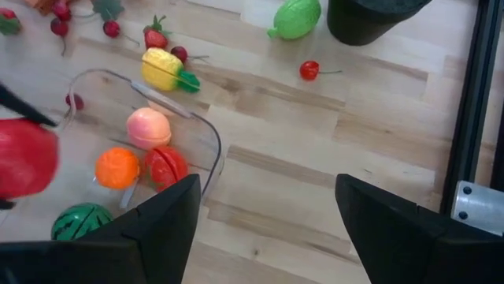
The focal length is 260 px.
> If this picture were rotated 180 degrees, would the yellow fruit at (161, 68) end up to the right or left of the cherry at (309, 69)?
right
> In standard image pixel coordinates, would the check x(the cherry at (309, 69)) > x(the yellow fruit at (161, 68)) pass?
yes
> If both sat the same distance from one lamp, which of the peach-coloured fruit at (148, 128) or the cherry at (309, 69) would cast the larger shadow?
the peach-coloured fruit
> When packing a bag, which of the cherry at (309, 69) or the peach-coloured fruit at (148, 128) is the less bulky item to fit in?
the cherry
